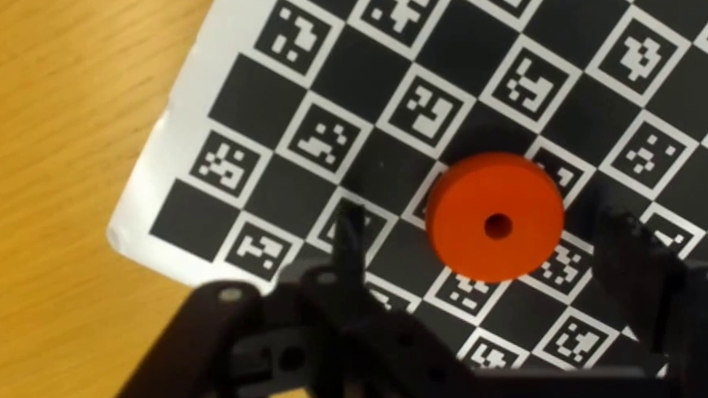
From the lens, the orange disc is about sixteen centimetres away.
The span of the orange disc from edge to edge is four centimetres.
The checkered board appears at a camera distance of fifteen centimetres.
